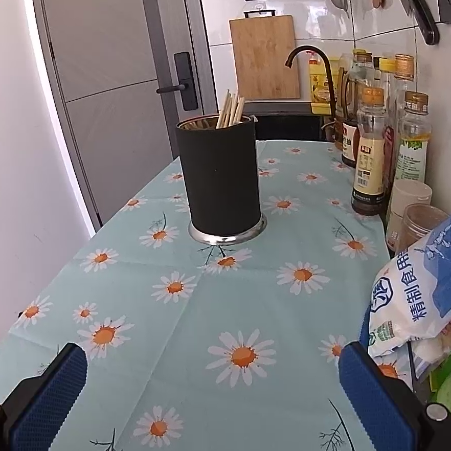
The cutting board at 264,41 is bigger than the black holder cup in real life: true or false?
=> True
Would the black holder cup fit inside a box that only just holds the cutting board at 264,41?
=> Yes
